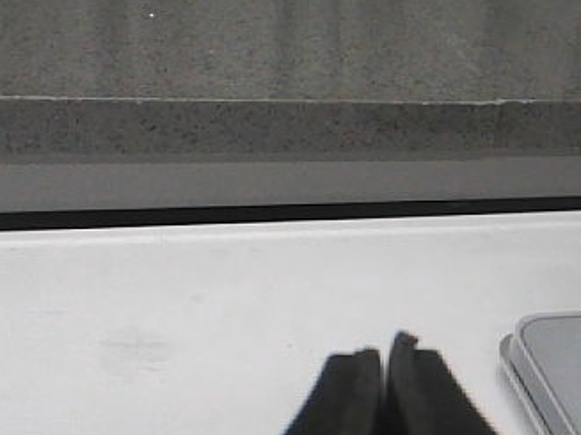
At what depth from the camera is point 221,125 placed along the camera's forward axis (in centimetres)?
57.6

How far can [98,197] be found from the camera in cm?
60.6

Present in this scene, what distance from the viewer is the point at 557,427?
1.405 ft

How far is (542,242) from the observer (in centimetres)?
62.8

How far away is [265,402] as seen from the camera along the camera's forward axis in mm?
473

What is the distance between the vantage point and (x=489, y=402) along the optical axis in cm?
48.1

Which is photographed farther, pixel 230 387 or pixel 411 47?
pixel 411 47

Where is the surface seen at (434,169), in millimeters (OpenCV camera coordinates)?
(107, -36, 639)

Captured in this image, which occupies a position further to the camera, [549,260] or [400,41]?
[400,41]

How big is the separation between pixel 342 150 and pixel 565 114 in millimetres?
166

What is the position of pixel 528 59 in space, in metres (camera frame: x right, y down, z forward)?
(0.190, -0.127, 0.682)

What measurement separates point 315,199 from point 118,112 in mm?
155

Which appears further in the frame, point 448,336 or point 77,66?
point 77,66

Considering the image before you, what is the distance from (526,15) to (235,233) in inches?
14.42

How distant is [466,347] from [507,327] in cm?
3.7

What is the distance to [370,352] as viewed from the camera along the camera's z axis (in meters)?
0.125

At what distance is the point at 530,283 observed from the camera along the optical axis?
1.911 feet

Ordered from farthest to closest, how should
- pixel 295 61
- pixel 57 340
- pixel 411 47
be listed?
pixel 411 47, pixel 295 61, pixel 57 340

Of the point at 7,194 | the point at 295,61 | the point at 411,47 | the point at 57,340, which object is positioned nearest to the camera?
the point at 57,340

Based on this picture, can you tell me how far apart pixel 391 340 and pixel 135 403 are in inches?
6.01

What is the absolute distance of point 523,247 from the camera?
622 mm

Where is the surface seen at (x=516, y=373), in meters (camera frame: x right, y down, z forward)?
(0.125, 0.087, 0.474)

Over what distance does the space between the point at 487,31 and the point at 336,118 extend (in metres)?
0.225
